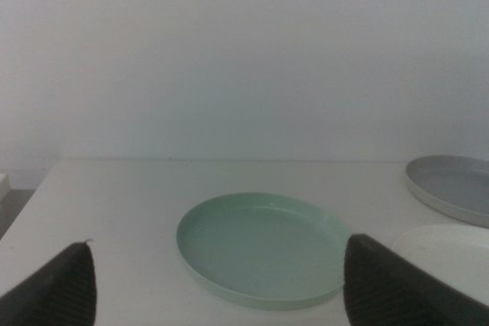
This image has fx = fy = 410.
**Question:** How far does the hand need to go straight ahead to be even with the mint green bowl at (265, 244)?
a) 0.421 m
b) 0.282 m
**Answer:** b

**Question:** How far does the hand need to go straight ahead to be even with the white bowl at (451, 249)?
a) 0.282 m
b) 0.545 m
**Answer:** a

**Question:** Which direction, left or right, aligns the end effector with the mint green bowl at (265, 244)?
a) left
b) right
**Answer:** b

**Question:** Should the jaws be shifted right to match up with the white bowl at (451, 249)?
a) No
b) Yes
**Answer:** b

